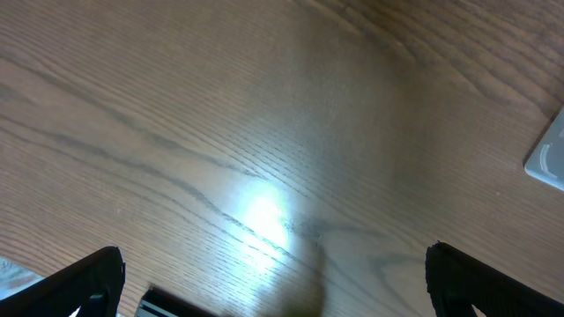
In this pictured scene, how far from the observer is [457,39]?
282mm

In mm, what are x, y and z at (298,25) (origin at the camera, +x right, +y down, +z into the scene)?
(14, -137, 292)

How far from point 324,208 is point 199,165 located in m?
0.152

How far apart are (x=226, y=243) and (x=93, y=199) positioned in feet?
0.572

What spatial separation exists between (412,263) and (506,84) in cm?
21.6

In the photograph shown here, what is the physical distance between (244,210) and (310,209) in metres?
0.077

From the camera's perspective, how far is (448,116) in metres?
0.297

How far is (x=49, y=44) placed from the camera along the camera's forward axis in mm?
318

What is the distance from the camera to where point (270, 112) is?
1.023ft

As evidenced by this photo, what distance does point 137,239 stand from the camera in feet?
1.170

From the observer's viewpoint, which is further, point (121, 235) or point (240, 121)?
point (121, 235)

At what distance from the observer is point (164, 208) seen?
1.132 ft

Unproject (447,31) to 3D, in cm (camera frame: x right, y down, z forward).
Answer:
(16.2, -12.7, 28.1)

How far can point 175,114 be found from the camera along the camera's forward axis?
1.054ft

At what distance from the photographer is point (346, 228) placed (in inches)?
13.00

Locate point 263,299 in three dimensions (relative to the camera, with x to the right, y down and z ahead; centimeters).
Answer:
(-2.7, 17.7, 35.8)

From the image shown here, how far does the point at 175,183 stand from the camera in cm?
33.8

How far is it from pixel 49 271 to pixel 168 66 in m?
0.322

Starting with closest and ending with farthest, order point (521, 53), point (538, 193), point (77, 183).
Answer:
point (521, 53) → point (538, 193) → point (77, 183)

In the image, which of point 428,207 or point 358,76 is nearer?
point 358,76

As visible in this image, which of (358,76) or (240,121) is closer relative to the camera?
(358,76)

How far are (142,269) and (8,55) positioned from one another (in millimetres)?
296

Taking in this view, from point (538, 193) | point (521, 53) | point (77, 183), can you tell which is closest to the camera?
point (521, 53)
